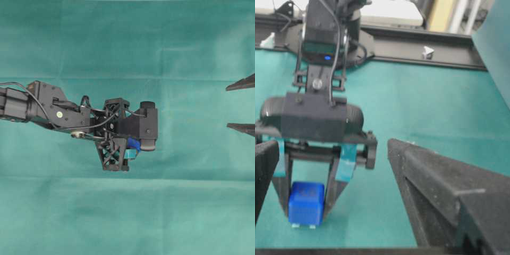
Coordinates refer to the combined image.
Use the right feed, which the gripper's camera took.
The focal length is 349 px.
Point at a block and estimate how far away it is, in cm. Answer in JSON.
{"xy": [306, 202], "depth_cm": 35.5}
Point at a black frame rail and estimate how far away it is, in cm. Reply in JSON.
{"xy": [426, 46], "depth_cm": 82.7}
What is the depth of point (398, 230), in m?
0.436
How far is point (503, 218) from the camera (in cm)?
7.9
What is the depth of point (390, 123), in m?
0.601
